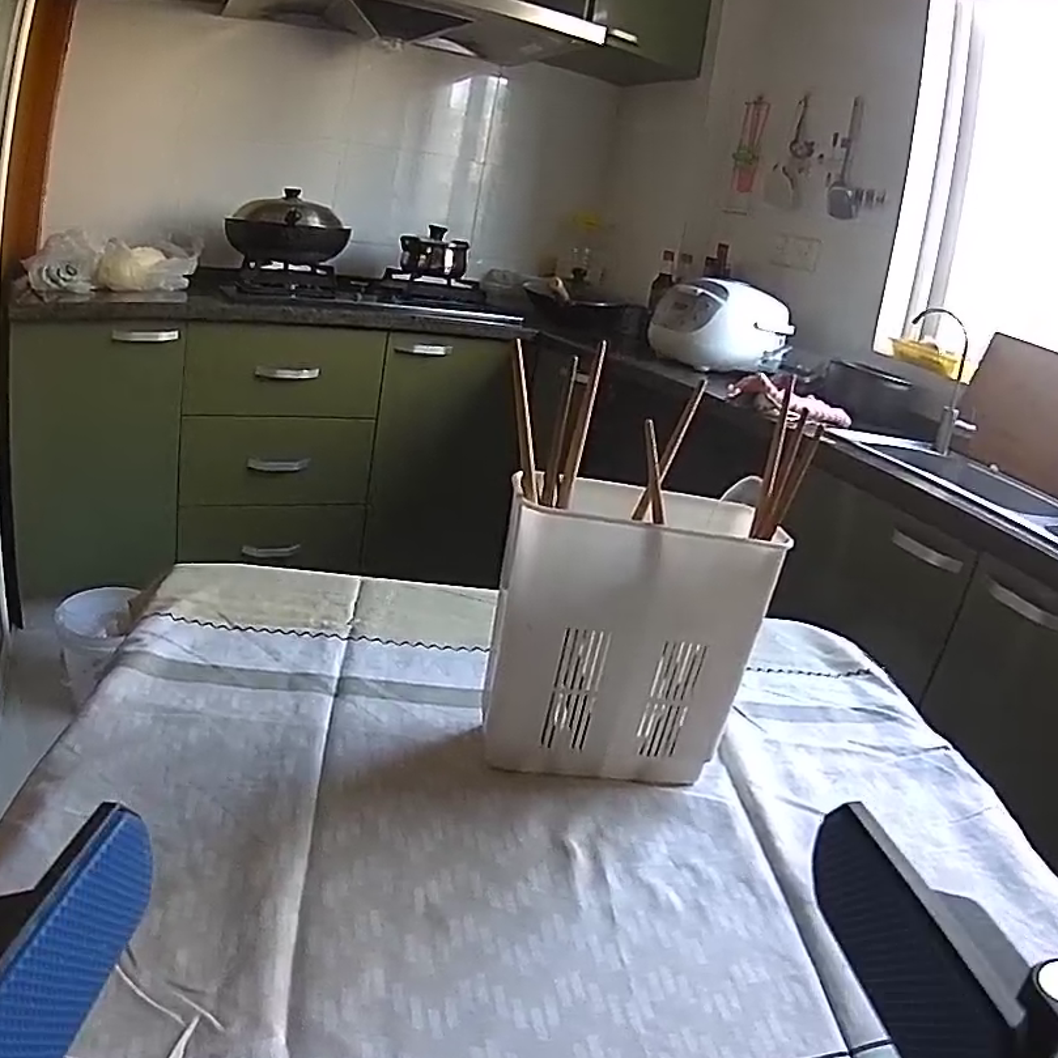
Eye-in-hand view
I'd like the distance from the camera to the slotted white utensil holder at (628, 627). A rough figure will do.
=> 40 centimetres
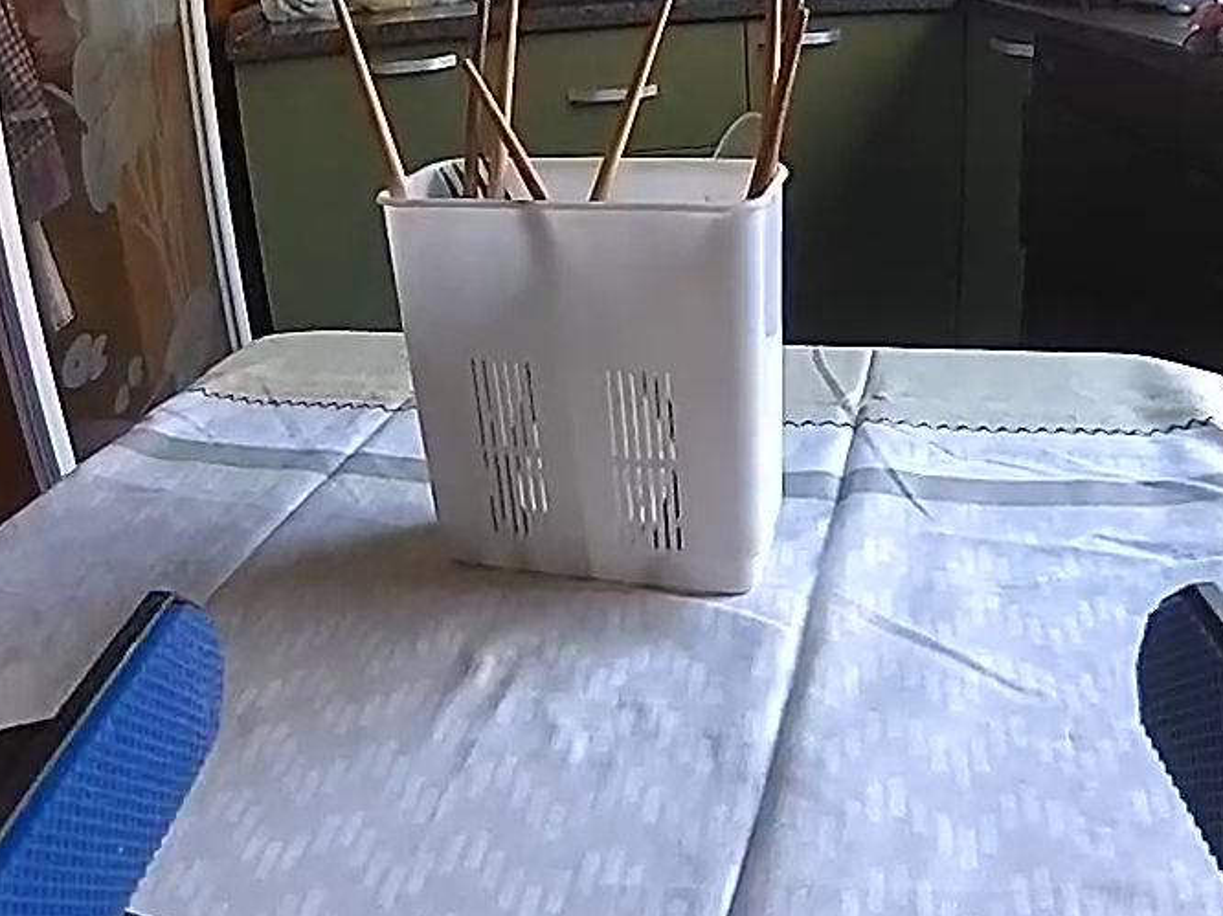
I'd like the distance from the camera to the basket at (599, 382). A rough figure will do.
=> 40 centimetres
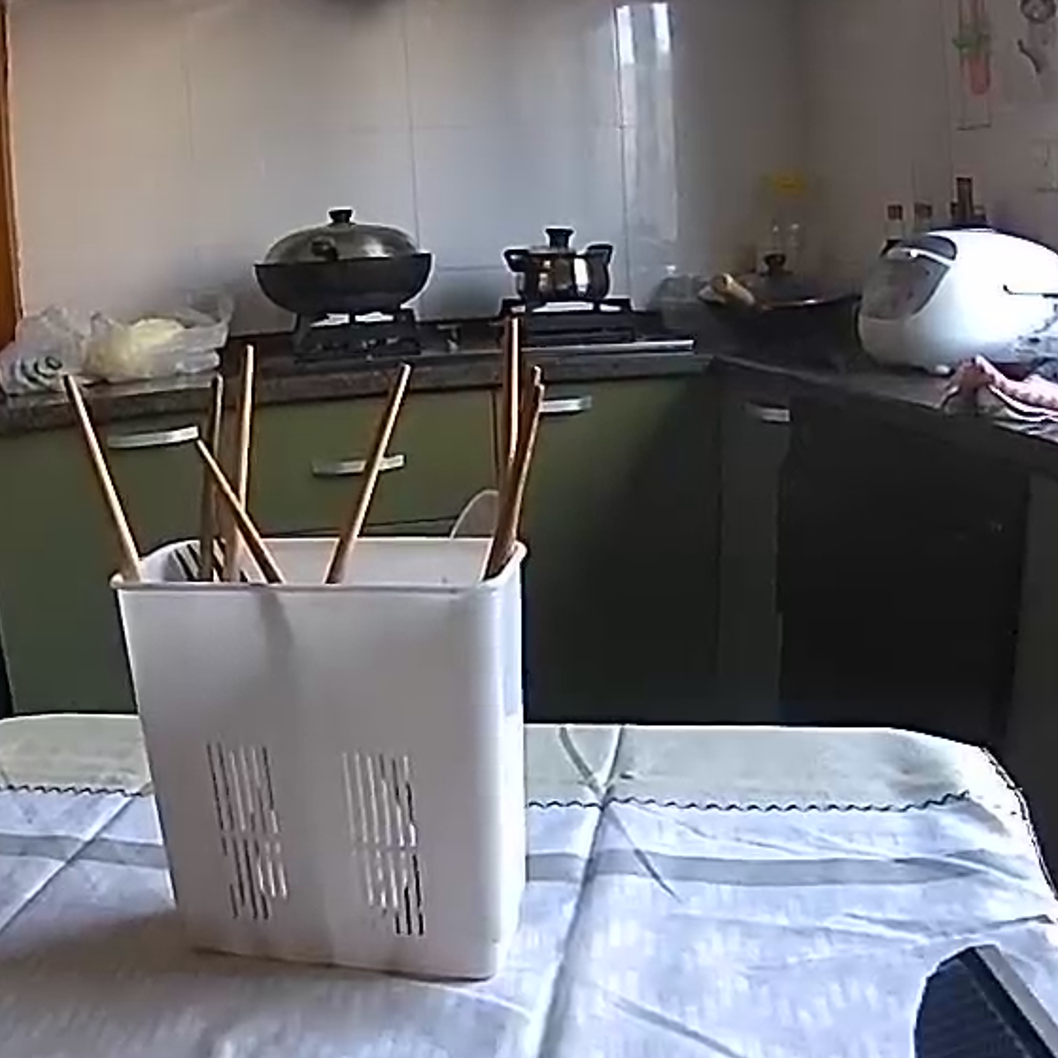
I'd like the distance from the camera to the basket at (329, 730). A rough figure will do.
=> 40 centimetres
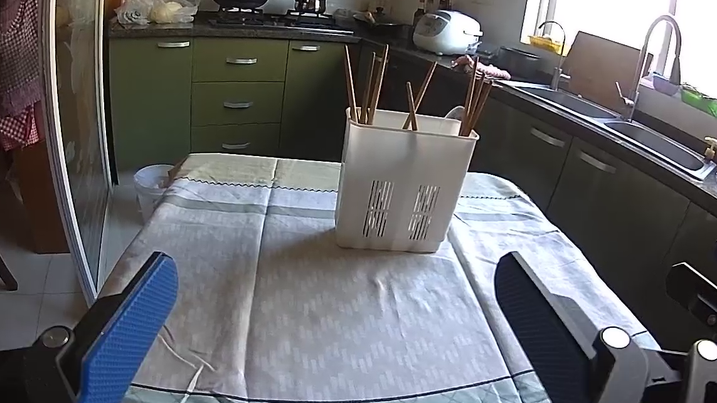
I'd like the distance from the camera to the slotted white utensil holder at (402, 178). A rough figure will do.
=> 41 centimetres
